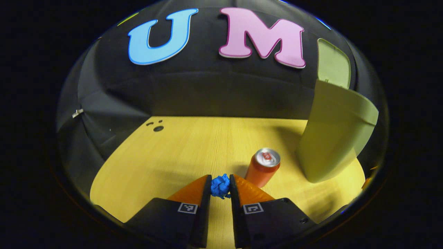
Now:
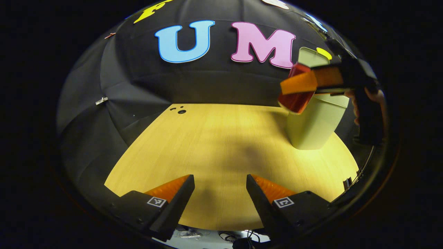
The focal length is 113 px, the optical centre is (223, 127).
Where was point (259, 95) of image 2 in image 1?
[261, 105]
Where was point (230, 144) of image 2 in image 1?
hidden
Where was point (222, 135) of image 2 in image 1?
[204, 172]
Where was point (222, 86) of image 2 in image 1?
[209, 93]
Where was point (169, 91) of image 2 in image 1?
[145, 101]
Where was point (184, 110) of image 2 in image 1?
[163, 126]
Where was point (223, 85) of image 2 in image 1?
[210, 91]
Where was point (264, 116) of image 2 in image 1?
[266, 132]
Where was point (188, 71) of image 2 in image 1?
[163, 74]
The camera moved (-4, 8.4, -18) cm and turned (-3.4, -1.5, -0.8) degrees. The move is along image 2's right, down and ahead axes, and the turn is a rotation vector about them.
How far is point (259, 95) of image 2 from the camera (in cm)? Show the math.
In image 1: (261, 105)
Lens distortion: too large to triangulate
Depth by eye ≈ 65.5 cm
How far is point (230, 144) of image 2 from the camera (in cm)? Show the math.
In image 1: hidden, so can't triangulate
Depth by eye ≈ 42.5 cm
